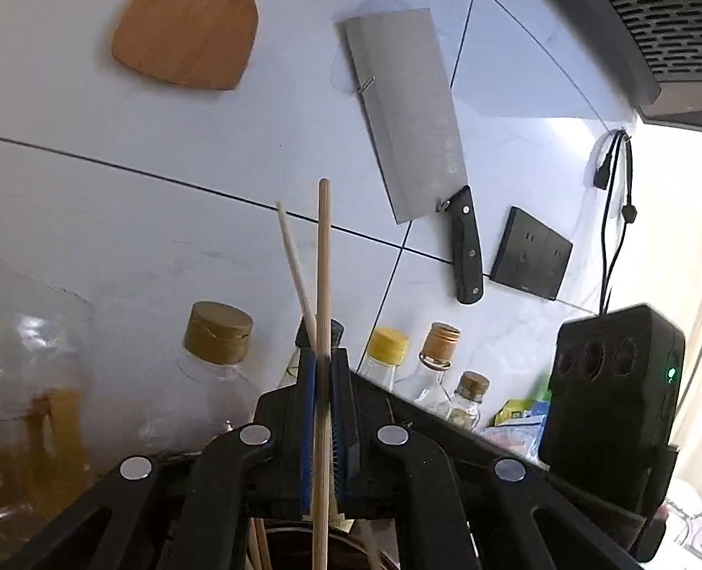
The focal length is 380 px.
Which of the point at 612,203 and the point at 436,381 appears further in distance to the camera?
the point at 612,203

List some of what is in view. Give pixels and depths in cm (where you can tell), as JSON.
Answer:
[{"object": "cleaver", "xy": [413, 110], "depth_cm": 29.0}, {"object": "wooden chopstick", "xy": [322, 258], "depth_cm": 14.6}, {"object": "wooden spatula", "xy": [190, 23], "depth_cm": 19.2}, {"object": "round metal utensil holder", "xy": [392, 569]}]

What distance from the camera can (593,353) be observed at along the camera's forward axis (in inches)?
6.20

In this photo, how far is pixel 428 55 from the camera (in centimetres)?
27.4

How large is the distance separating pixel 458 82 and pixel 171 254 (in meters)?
0.296

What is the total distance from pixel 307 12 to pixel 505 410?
56.8cm

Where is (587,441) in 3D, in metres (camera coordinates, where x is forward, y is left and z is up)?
(0.138, -0.108, -0.071)

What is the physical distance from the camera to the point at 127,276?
233 millimetres

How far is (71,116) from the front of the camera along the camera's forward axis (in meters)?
0.180

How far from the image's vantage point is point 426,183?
32.2 centimetres

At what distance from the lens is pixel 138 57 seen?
0.184m

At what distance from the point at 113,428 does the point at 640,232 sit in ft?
3.172

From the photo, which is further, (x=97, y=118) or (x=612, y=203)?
(x=612, y=203)

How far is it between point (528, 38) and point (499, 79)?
9.1 centimetres

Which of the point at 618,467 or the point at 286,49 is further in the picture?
the point at 286,49

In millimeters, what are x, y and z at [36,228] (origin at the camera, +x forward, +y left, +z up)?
(189, 209, 35)

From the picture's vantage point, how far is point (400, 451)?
7.4 cm

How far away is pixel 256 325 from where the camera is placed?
0.293 m
